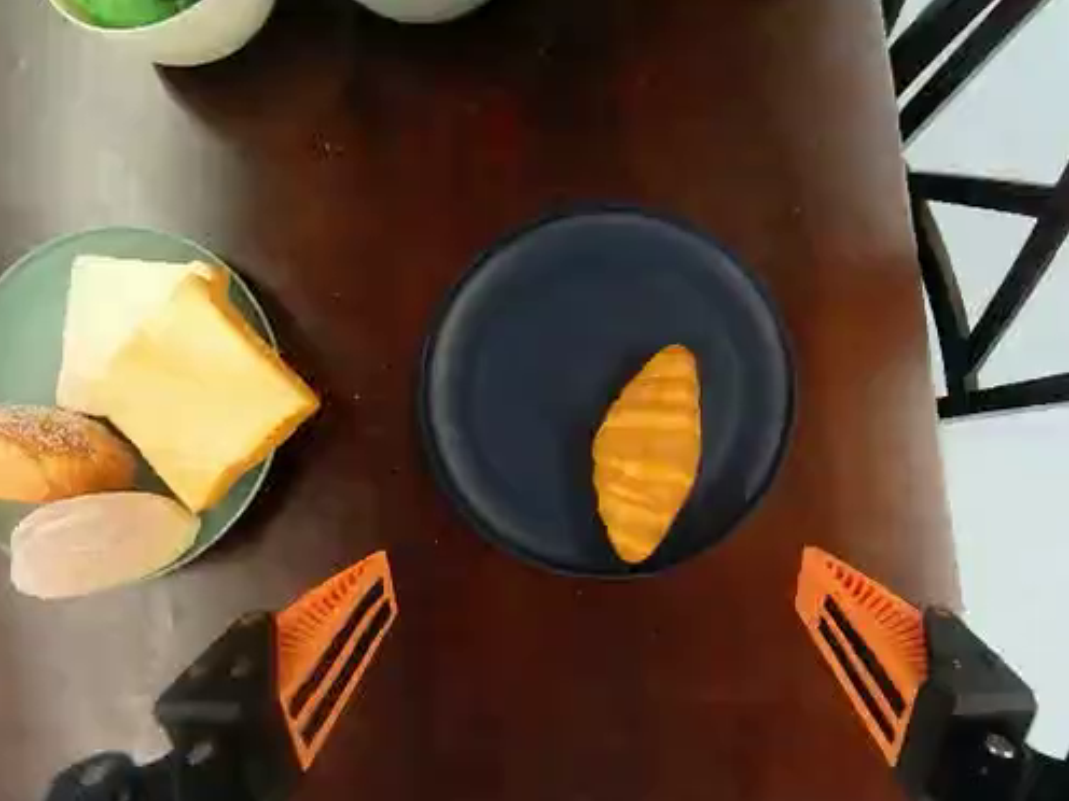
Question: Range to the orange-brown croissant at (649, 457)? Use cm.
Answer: The depth of the orange-brown croissant at (649, 457) is 32.0cm.

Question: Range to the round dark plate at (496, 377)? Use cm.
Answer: The depth of the round dark plate at (496, 377) is 36.6cm.

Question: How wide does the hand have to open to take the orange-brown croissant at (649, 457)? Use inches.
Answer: The orange-brown croissant at (649, 457) is roughly 2.7in across.

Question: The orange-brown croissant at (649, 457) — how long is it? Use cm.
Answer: Physically, the orange-brown croissant at (649, 457) is about 12.9cm in length.

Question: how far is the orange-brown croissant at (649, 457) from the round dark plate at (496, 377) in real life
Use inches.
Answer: The round dark plate at (496, 377) and the orange-brown croissant at (649, 457) sit about 5.0in from each other.

